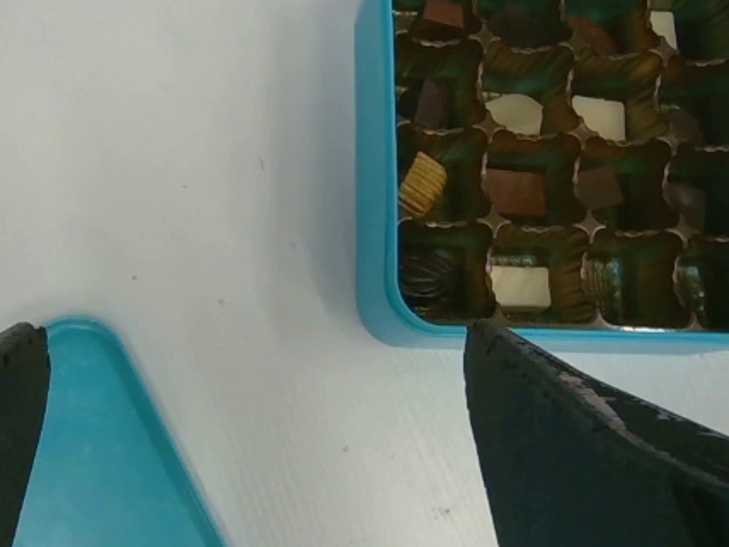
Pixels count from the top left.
### How far does the camera sit from point x=401, y=253?
Roughly 0.33 meters

### distance from camera to point x=108, y=162?
Roughly 0.34 meters

### Point x=419, y=227 is how far from the camera?
Roughly 0.32 meters

### What's the spatial distance between point x=375, y=307 and point x=441, y=46?
Roughly 0.12 meters

